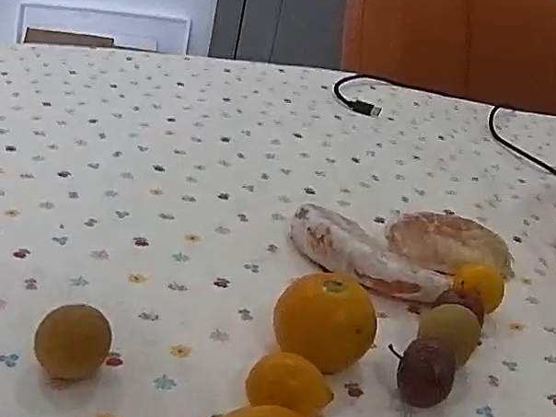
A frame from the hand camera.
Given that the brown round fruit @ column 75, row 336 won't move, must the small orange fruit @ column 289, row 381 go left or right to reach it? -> Left.
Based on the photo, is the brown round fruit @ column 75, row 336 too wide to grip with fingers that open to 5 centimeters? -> No.
